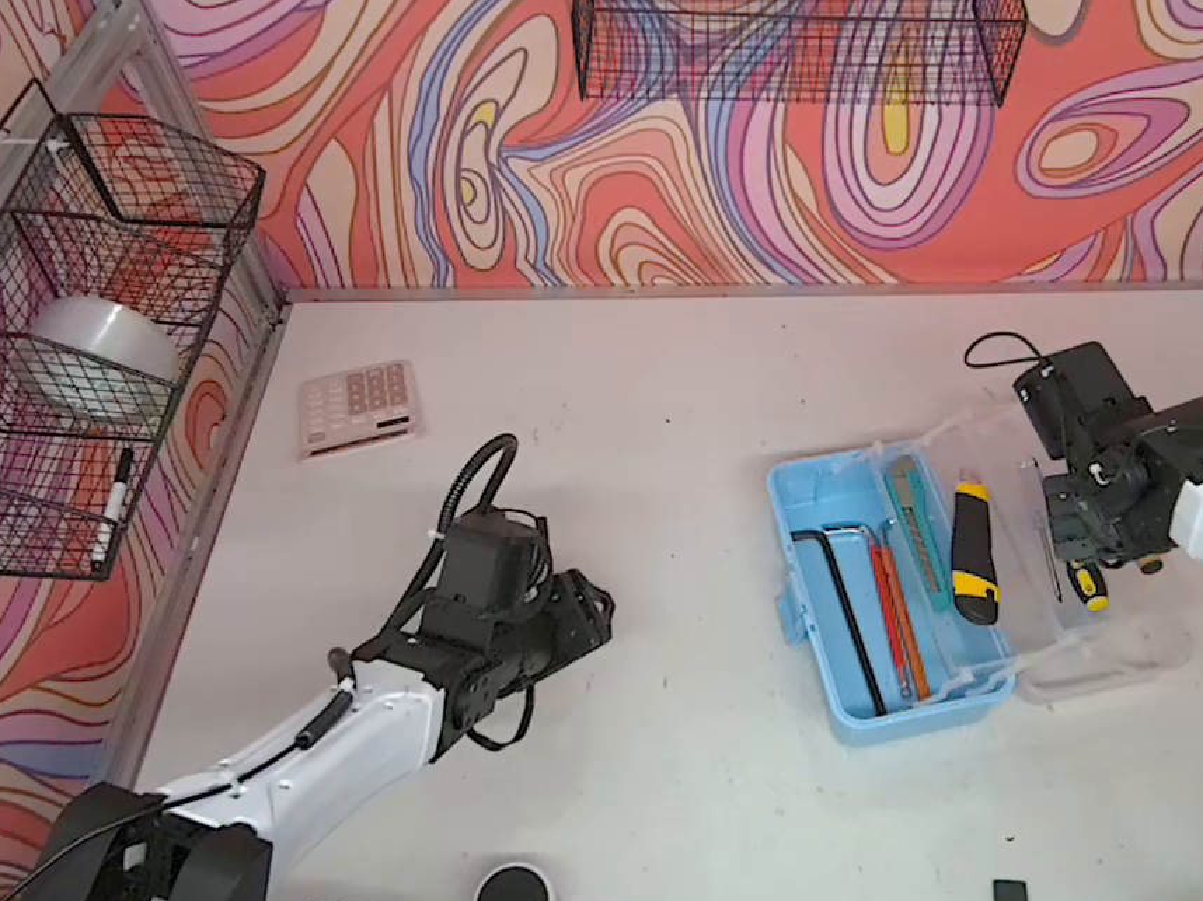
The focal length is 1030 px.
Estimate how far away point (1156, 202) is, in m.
1.200
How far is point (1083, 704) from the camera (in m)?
0.908
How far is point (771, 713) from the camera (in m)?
0.915
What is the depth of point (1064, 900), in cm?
80.6
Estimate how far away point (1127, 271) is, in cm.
128.1
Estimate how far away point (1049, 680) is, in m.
0.899
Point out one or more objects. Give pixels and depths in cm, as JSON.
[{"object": "yellow black utility knife", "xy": [976, 597], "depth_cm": 88.6}, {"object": "orange hex key", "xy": [913, 650], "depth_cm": 93.6}]
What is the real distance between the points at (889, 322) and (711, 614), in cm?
44.5
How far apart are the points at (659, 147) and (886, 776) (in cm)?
68.4
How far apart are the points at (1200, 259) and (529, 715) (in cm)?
97.9
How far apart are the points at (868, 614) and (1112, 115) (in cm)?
59.9
